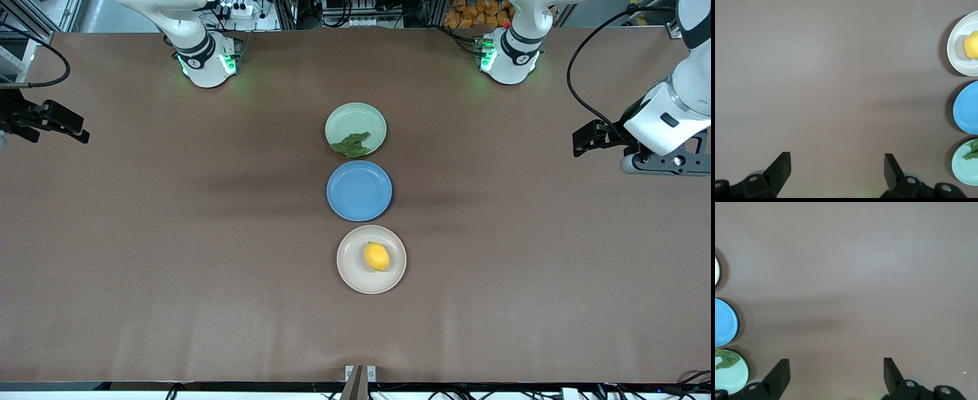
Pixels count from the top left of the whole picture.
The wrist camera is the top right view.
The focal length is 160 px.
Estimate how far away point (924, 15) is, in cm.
50.8
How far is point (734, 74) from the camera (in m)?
0.569
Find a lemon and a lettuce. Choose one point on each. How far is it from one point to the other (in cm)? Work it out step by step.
Lemon: pixel (972, 45), depth ≈ 47.4 cm
Lettuce: pixel (972, 154), depth ≈ 59.0 cm
Offset in the image plane ≈ 37.6 cm
Depth offset = 59.0 − 47.4 = 11.6 cm
Straight-line distance = √(offset in the image plane² + depth offset²) = √(37.6² + 11.6²) = 39.3 cm
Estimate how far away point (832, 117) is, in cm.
59.3
